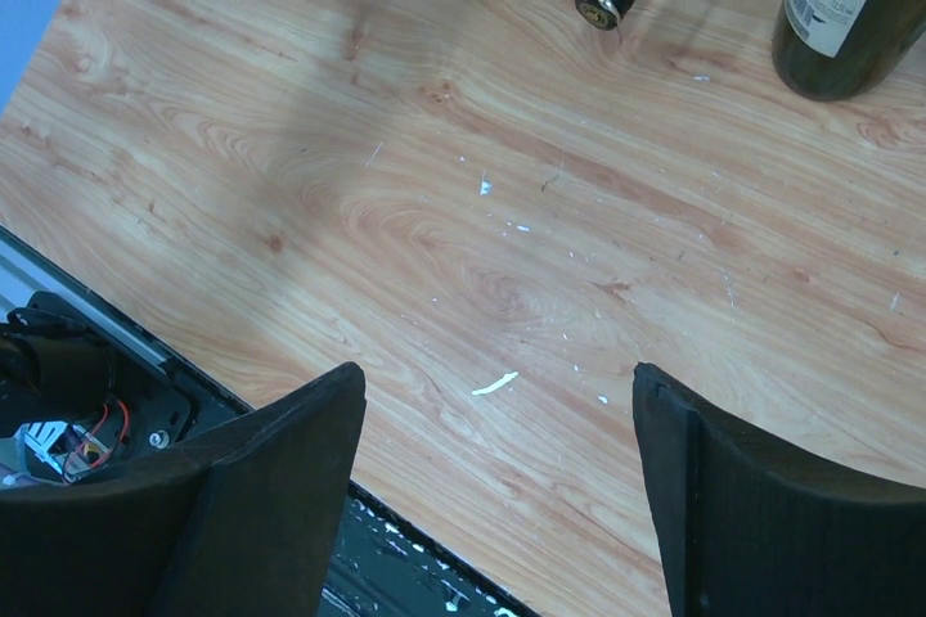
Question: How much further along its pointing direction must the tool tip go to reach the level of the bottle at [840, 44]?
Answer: Approx. 20.1 centimetres

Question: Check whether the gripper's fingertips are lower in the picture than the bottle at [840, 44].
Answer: Yes

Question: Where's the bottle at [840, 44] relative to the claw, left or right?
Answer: Right

